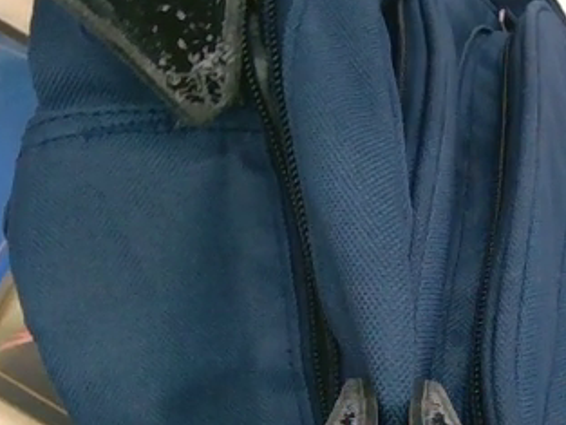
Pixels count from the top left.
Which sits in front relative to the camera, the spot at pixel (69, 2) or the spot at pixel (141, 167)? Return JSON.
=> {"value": "spot at pixel (69, 2)"}
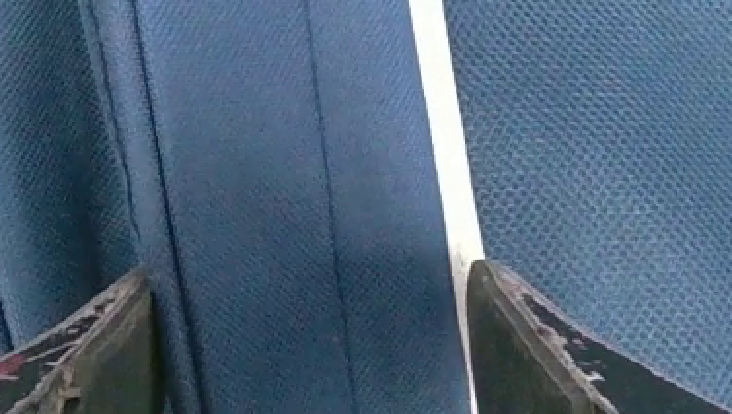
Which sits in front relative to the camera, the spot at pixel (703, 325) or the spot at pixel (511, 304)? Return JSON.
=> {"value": "spot at pixel (511, 304)"}
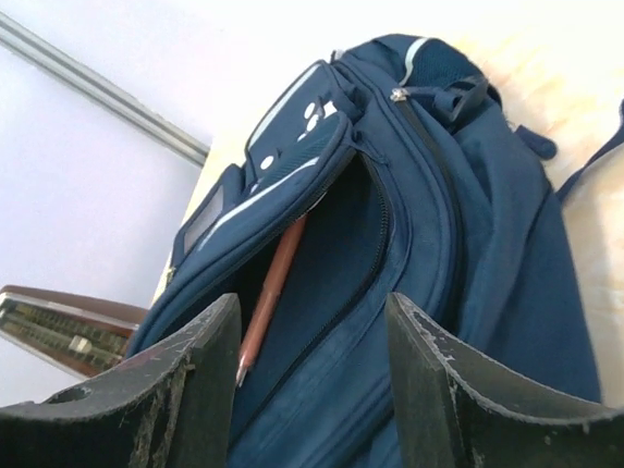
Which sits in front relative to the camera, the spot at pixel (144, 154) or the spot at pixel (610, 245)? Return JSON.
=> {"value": "spot at pixel (610, 245)"}
